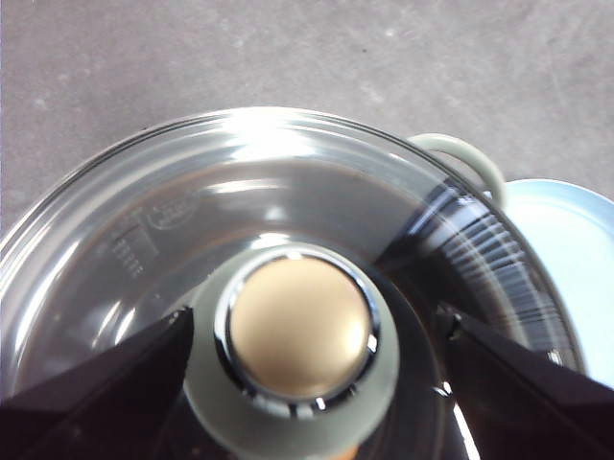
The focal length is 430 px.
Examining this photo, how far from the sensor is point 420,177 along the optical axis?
0.227m

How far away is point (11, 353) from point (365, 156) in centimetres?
17.9

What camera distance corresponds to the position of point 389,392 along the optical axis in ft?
0.446

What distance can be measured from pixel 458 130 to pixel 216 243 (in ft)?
0.930

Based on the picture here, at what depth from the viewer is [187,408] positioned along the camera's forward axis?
13.1 centimetres

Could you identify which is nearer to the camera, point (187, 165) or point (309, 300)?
point (309, 300)

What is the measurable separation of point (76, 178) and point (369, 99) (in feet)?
0.949

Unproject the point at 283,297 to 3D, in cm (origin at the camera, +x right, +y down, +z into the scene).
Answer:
(-0.9, 1.9, 12.3)

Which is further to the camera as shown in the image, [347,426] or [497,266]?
[497,266]

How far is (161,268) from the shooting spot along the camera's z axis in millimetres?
214

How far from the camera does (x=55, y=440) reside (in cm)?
7.2

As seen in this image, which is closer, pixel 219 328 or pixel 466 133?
pixel 219 328

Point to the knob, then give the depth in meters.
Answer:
[293,350], 0.117 meters

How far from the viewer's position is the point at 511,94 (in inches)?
17.31

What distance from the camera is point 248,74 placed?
1.343ft

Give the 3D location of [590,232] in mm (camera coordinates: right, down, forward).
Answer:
(234, 2, 371)

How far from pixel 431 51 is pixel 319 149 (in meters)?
0.290

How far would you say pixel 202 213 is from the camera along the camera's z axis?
22.1cm
